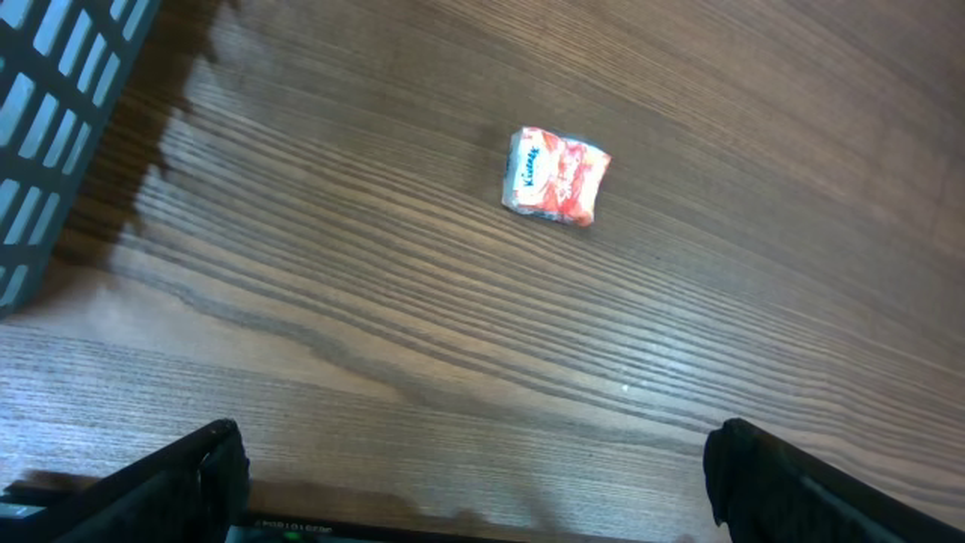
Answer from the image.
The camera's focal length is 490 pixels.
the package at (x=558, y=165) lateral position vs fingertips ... 5.2 centimeters to the right
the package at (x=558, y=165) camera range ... 33.5 centimeters
